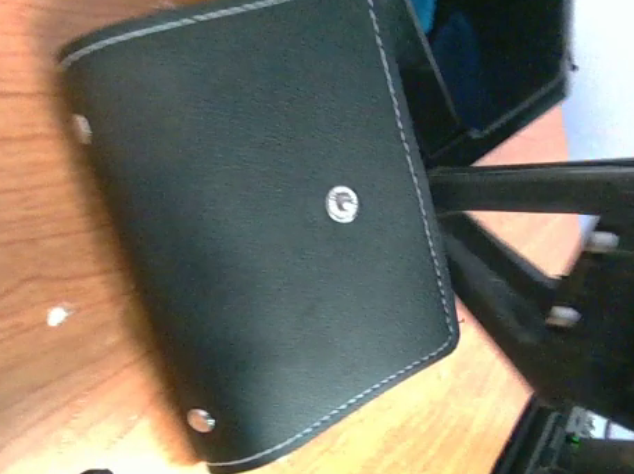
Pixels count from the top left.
How broad is the wallet at <242, 122>? Give it in m. -> 0.080 metres
